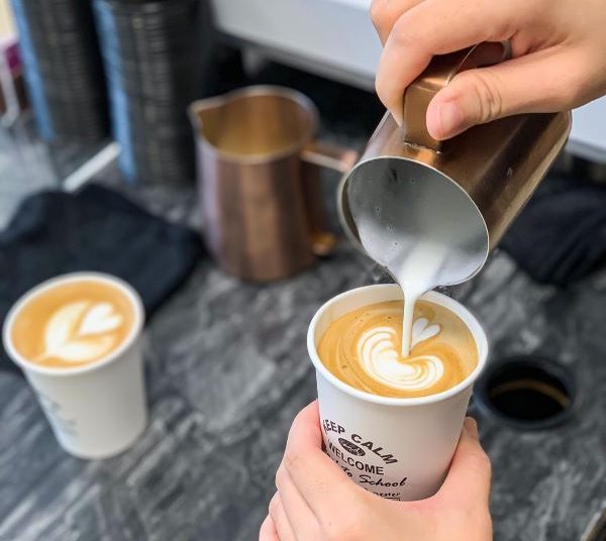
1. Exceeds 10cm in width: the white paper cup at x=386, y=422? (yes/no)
no
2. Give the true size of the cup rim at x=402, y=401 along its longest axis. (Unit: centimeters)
9cm
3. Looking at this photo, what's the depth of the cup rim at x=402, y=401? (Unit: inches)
24in
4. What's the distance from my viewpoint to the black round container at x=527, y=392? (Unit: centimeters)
87cm
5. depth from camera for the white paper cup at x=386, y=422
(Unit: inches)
24in
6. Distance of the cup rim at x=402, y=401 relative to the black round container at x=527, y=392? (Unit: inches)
11in
